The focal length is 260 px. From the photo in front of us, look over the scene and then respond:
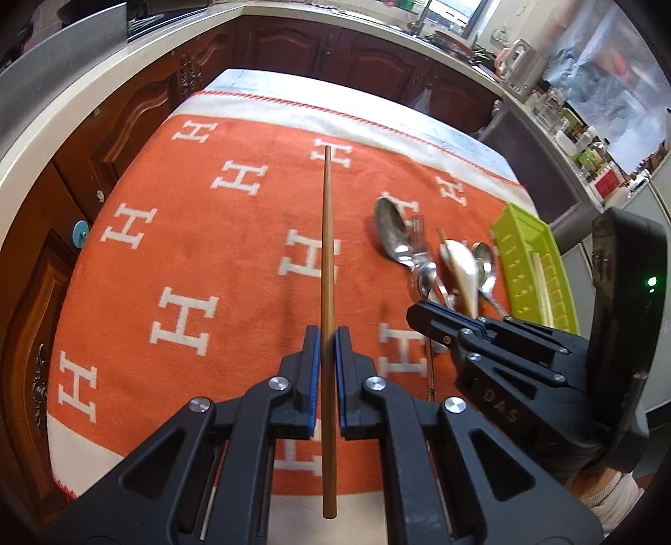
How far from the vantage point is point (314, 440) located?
0.488 ft

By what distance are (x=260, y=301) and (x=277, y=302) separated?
0.043ft

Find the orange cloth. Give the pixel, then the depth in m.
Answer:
[210,235], 0.201 m

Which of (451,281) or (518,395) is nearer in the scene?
(518,395)

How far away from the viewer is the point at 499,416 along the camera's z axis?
72 millimetres

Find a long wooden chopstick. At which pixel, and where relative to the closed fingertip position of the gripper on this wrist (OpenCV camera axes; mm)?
(327, 235), offset (0, -51, 20)

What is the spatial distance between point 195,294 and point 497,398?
0.647 ft

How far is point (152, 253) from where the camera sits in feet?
0.586

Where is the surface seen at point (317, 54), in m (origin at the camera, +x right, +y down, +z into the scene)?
(-0.041, -0.740, 0.693)

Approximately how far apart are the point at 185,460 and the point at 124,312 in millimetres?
164

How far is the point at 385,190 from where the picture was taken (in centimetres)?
28.3

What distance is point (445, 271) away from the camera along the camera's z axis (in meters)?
0.249

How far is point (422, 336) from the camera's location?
0.208 meters

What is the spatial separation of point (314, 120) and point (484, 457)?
37.7 centimetres

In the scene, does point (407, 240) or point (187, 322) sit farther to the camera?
point (407, 240)

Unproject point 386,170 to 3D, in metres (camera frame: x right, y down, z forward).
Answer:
(0.073, -0.116, 0.303)

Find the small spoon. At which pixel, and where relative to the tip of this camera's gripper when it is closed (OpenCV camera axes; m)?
(422, 279), offset (0.069, -0.023, 0.052)

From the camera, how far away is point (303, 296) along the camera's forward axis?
0.199 m

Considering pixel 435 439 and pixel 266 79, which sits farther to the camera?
pixel 266 79

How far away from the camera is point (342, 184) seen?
268mm
